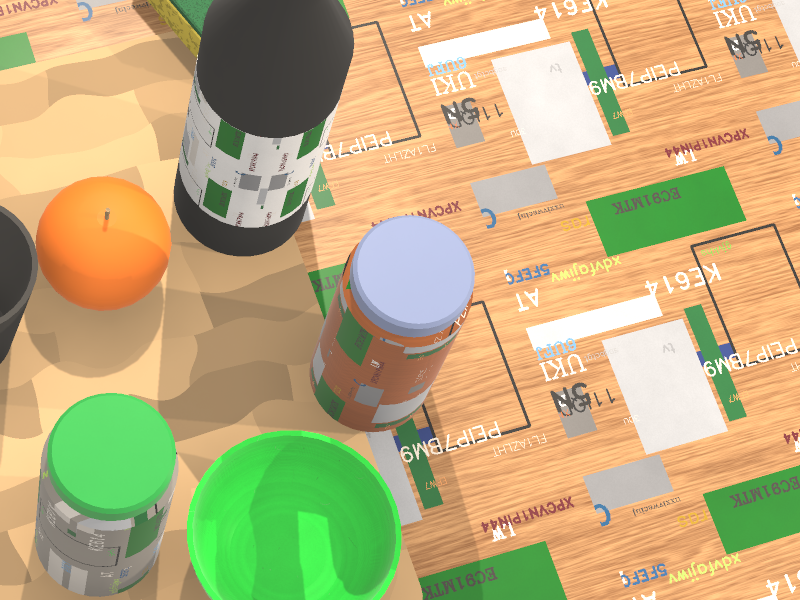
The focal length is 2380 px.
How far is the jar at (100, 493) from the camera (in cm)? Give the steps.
Physical span ≈ 6.4 cm
Opposite edges: (39, 488), (171, 500)
Apparent span = √((171 − 39)² + (500 − 488)²) = 133 px
Distance = focal length × physical span / apparent span = 2380 × 6.4 / 133 = 114.5 cm
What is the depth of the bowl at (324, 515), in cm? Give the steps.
Physical span ≈ 11.0 cm
Opposite edges: (188, 515), (398, 515)
Apparent span = 398 − 188 = 210 px
Distance = focal length × physical span / apparent span = 2380 × 11.0 / 210 = 124.7 cm
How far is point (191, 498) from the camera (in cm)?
127.9
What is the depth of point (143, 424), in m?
1.140
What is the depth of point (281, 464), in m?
1.275
